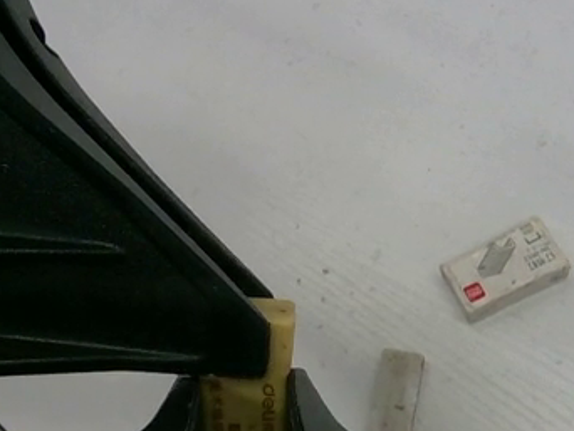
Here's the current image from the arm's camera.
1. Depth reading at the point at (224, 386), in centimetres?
I'd estimate 13.4cm.
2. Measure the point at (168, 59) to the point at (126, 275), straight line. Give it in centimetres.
Roughly 36.6cm in a straight line.
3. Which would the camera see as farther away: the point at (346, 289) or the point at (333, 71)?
It's the point at (333, 71).
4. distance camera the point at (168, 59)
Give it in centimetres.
46.5cm, roughly.
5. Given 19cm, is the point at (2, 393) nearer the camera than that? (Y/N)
N
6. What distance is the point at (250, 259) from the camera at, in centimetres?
The depth is 38.2cm.
